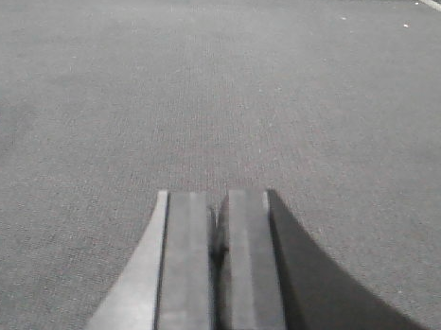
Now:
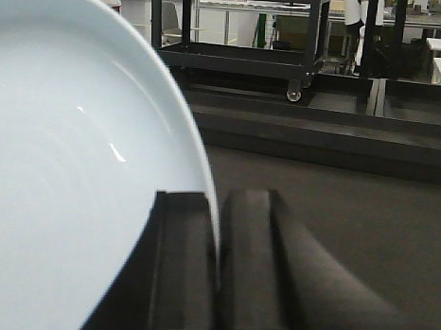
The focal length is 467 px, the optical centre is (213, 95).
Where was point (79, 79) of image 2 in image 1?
out of view
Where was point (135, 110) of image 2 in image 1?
out of view
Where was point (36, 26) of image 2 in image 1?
out of view
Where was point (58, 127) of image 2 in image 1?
out of view
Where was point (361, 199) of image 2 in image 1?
[195, 5]
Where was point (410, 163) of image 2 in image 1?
out of view
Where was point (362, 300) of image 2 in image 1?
on the gripper
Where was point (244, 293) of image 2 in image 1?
on the gripper
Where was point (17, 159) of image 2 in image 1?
out of view
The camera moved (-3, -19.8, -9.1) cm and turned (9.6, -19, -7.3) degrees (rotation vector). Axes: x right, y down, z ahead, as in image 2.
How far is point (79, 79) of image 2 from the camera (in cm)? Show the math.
Same point in image 1: out of view, so can't triangulate
Depth: about 16.8 cm
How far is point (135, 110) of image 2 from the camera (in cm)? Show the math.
Same point in image 1: out of view, so can't triangulate
Depth: about 15.8 cm
